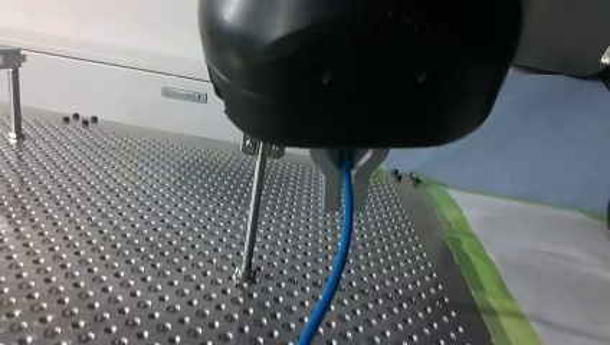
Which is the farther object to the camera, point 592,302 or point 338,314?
point 592,302

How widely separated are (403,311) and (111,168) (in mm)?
375

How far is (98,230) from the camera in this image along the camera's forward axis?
383 millimetres

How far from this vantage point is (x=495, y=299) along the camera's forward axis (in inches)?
15.47

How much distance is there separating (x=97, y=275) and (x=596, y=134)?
39.93 inches

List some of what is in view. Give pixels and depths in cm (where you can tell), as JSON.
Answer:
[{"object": "post", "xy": [252, 216], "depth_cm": 33.8}, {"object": "blue cable", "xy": [343, 239]}]

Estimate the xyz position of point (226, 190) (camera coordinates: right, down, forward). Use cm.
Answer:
(-10.0, 0.5, 52.3)

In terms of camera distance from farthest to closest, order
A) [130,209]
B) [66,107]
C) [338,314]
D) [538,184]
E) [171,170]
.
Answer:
[66,107] > [538,184] > [171,170] > [130,209] > [338,314]

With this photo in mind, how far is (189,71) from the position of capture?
113.5cm

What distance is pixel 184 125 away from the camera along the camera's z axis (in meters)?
1.155

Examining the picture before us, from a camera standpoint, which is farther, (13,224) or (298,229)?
(298,229)

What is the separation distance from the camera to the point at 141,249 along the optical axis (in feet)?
1.205

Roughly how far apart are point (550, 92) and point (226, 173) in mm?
879

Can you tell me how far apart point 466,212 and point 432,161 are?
0.317 meters

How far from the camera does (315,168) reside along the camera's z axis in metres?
0.666

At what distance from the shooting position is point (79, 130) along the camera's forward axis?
0.642 metres

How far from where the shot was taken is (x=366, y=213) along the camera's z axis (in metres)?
0.534

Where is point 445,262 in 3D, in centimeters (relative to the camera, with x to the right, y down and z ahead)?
(13.7, 7.7, 44.4)
